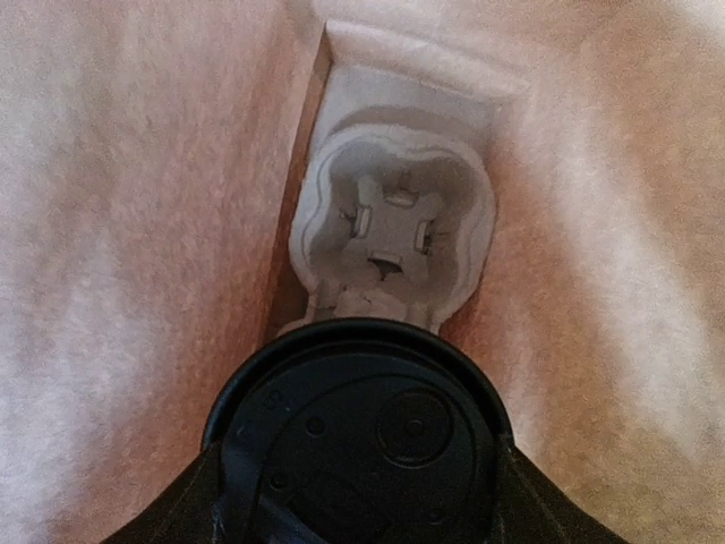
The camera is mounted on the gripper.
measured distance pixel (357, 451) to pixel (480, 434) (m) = 0.03
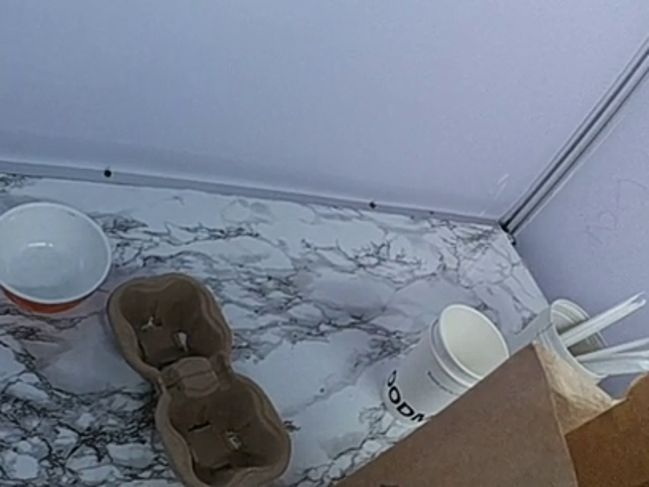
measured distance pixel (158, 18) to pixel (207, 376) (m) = 0.36
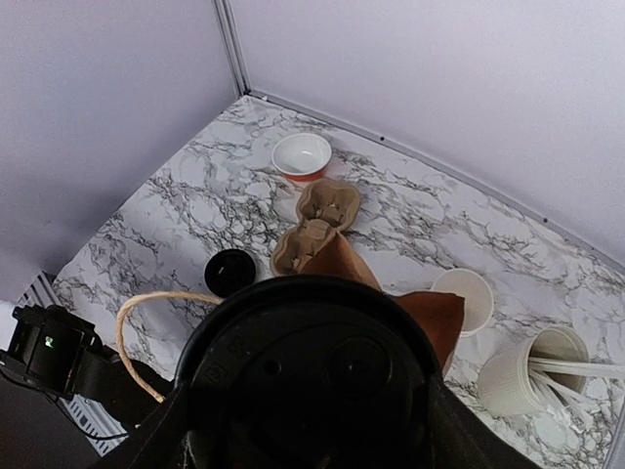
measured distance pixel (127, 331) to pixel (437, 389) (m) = 0.59
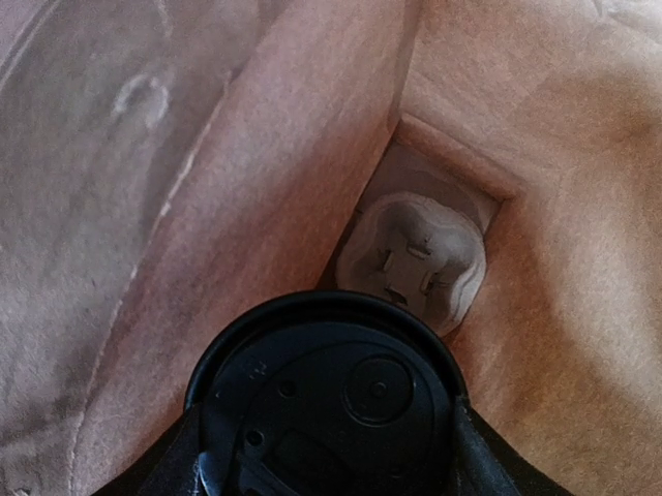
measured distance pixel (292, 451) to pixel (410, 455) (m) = 0.03
